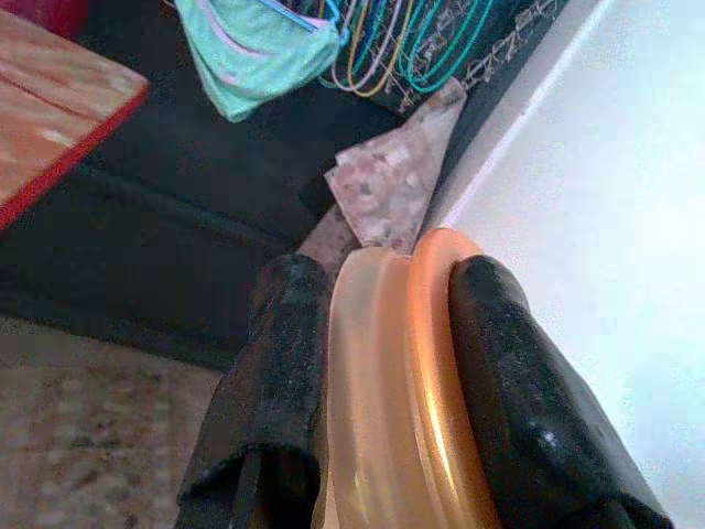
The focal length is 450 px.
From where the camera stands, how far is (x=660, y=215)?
479 mm

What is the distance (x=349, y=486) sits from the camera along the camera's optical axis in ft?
0.224

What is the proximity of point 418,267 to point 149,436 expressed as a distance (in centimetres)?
102.1

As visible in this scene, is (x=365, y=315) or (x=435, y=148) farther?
(x=435, y=148)

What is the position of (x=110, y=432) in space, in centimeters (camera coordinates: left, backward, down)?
(50.1, -90.1, 34.0)

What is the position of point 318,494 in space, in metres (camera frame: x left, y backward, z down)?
(0.005, -0.063, 0.032)

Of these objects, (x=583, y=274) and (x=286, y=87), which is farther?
(x=286, y=87)

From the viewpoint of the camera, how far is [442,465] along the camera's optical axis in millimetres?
62

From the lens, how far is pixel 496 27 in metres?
0.726

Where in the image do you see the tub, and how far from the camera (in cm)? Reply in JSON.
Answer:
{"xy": [384, 374], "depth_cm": 7.5}

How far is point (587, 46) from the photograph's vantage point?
0.674 meters

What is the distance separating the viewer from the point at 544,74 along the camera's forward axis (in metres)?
0.730

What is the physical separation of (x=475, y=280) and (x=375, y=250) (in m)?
0.029

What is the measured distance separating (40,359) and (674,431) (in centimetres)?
109.3

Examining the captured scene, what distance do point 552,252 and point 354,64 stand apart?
404 millimetres

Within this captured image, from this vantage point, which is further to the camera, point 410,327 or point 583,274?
point 583,274

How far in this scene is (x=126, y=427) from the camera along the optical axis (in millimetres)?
921

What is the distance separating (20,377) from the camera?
0.893 m
